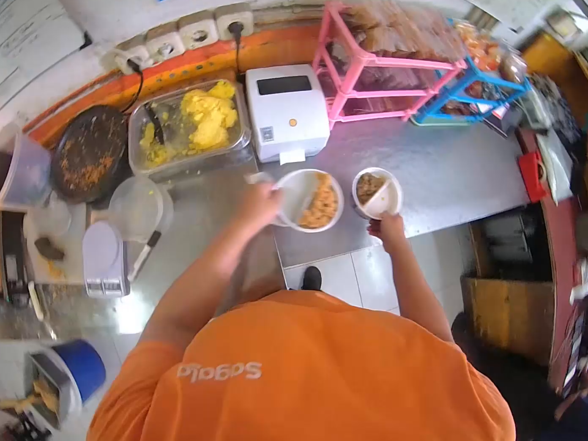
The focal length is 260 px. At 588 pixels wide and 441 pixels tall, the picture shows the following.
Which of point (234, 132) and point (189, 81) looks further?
point (189, 81)

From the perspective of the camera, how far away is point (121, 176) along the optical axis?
54.6cm

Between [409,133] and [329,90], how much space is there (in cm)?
29.6

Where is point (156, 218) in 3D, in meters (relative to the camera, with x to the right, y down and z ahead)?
(-0.333, -0.008, 0.568)

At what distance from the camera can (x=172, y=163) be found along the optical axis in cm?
57.4

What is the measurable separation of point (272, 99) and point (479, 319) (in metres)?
1.701

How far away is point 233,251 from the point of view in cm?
42.7

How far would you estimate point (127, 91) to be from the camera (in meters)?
0.581

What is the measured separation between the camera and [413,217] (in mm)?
721

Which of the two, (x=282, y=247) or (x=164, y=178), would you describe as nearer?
(x=164, y=178)

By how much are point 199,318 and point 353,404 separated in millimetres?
240

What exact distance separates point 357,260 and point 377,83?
1.071m

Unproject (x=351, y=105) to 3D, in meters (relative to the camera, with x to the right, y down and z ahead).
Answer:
(0.173, -0.342, 0.711)

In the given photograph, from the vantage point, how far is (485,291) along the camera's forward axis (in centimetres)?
123.9

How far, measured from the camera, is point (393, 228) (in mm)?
540

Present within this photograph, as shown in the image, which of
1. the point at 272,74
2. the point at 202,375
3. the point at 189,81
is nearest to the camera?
the point at 202,375

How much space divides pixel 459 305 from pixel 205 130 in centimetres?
184.5

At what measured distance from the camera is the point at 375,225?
0.610m

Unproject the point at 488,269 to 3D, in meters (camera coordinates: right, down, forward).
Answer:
(1.442, 0.333, 1.506)

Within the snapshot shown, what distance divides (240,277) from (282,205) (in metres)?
0.309

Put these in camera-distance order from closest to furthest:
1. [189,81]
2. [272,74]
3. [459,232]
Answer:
1. [272,74]
2. [189,81]
3. [459,232]

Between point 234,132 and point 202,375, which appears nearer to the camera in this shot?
point 202,375

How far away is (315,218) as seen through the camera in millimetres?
504
